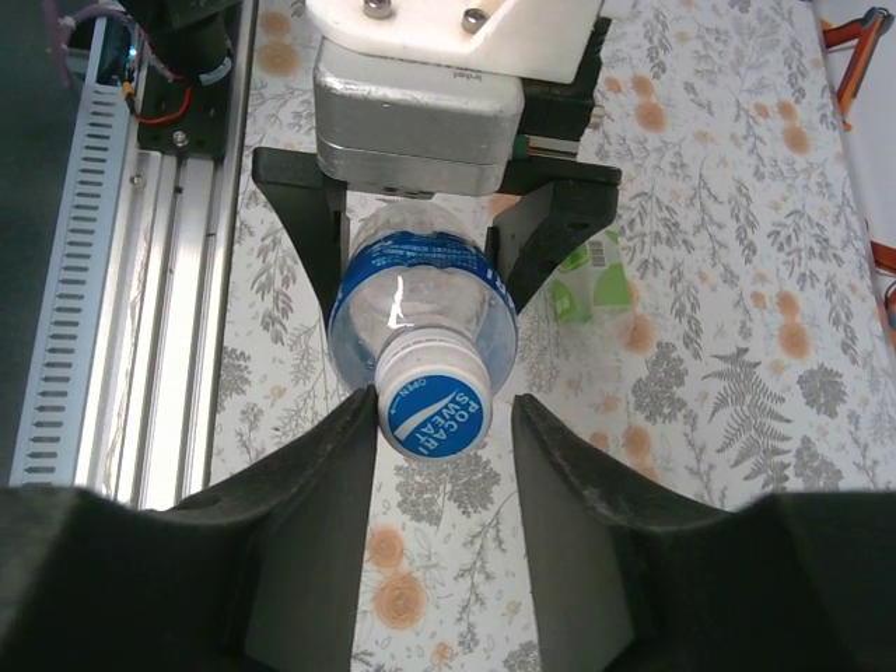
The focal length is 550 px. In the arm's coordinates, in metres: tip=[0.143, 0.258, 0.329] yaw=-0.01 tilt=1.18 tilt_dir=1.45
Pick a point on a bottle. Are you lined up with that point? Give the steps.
Bottle: at (417, 312)
Where the gripper would land if it went straight down: (444, 404)
Error right in the picture ≈ -0.005 m
Error up in the picture ≈ 0.029 m
Picture right, in the arm's axes = (cos(yaw), sin(yaw)) = (cos(-0.01), sin(-0.01)) = (1.000, -0.010)
Picture up, in the arm's axes = (-sin(yaw), cos(yaw)) = (0.010, 1.000)
Move = error right × picture right + error up × picture up = -0.005 × (1.000, -0.010) + 0.029 × (0.010, 1.000) = (-0.005, 0.029) m
New position = tip + move = (0.143, 0.258) + (-0.005, 0.029) = (0.138, 0.287) m
Length of the move = √((-0.005)² + 0.029²) = 0.029 m
Lined up (within 0.02 m)? 0.029 ≥ 0.02, so no
